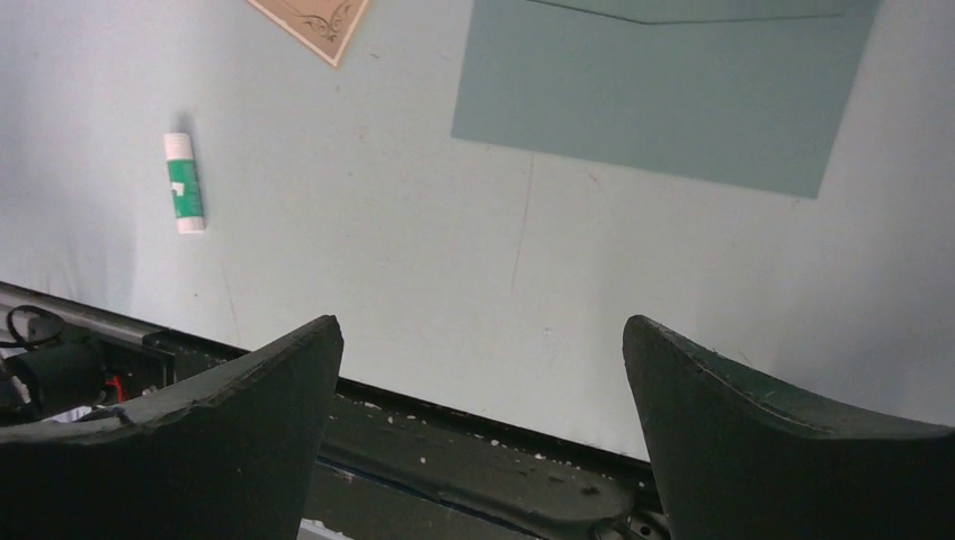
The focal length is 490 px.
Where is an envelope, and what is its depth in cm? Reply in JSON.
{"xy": [666, 79], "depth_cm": 27.5}
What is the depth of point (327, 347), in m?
0.137
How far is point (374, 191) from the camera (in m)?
0.350
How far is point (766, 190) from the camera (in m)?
0.265
